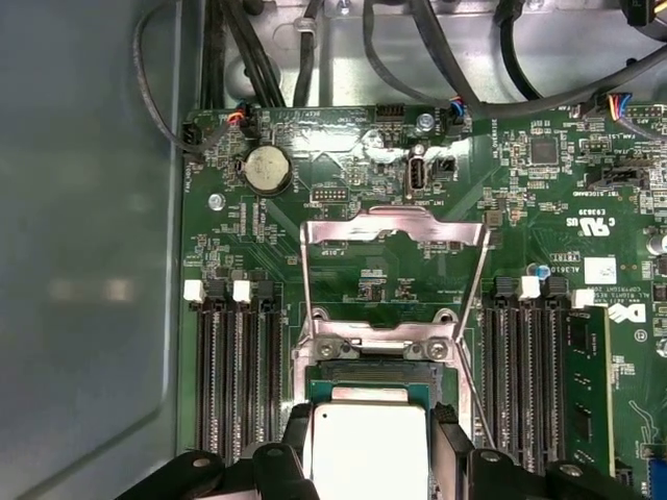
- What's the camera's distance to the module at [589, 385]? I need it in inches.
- About 6 inches from the camera.
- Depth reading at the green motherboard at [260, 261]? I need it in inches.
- The camera is 7 inches from the green motherboard at [260, 261].
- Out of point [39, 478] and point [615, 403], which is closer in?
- Point [39, 478], I think.
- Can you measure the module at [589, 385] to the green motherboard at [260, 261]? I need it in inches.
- Best guess: 6 inches.
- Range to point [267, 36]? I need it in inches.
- Looks like 8 inches.
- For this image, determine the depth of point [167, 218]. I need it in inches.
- Close to 7 inches.
